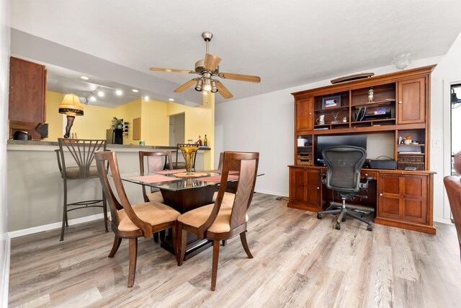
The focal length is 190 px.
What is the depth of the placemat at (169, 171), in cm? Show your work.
Edge pixels: (153, 172), (185, 170)
True size ≈ 38.4 cm
Size in the image = √((185 - 153)² + (172 - 170)²) = 32 px
Depth = focal length · true size / size in the image = 190 · 38.4 / 32 = 228.0 cm
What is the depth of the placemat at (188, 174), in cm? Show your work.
Edge pixels: (173, 174), (208, 174)
True size ≈ 37.5 cm
Size in the image = 208 - 173 = 35 px
Depth = focal length · true size / size in the image = 190 · 37.5 / 35 = 203.6 cm
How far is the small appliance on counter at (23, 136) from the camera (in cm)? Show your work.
Edge pixels: (13, 135), (31, 136)
True size ≈ 22.6 cm
Size in the image = √((31 - 13)² + (136 - 135)²) = 18 px
Depth = focal length · true size / size in the image = 190 · 22.6 / 18 = 238.6 cm
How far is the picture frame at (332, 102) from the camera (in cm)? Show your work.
Edge pixels: (321, 103), (340, 100)
True size ≈ 34.8 cm
Size in the image = √((340 - 321)² + (103 - 100)²) = 19 px
Depth = focal length · true size / size in the image = 190 · 34.8 / 19 = 348.0 cm
